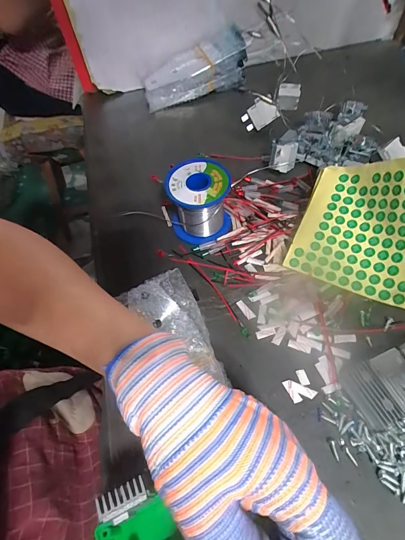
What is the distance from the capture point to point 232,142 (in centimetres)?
47.7

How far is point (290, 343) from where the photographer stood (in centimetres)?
28.2

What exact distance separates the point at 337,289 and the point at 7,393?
0.351 meters

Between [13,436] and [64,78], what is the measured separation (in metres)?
0.987

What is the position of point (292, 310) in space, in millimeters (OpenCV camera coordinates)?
(84, 38, 296)

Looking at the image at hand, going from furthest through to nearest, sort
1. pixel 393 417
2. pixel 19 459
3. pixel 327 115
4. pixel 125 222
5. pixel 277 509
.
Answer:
pixel 327 115, pixel 125 222, pixel 19 459, pixel 393 417, pixel 277 509

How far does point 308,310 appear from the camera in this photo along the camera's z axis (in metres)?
0.295

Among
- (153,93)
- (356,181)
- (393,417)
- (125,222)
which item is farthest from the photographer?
(153,93)

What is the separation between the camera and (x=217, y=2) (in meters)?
0.599

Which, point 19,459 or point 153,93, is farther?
point 153,93

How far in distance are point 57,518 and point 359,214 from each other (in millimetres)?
397

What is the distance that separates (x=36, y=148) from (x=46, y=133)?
7.2 centimetres

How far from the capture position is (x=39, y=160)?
107.5 cm

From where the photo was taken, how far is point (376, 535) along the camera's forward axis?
213 mm

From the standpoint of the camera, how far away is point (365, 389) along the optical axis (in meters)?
0.251

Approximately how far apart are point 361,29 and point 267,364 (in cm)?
62.4

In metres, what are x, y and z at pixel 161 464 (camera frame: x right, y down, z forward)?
(-0.019, 0.088, 0.143)

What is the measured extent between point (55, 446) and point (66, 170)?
5.419 feet

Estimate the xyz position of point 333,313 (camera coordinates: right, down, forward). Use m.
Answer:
(0.121, 0.040, 0.293)

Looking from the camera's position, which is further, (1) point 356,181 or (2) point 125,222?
(2) point 125,222

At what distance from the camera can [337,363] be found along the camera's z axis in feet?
0.888

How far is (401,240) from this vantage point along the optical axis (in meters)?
0.288

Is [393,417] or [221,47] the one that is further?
[221,47]
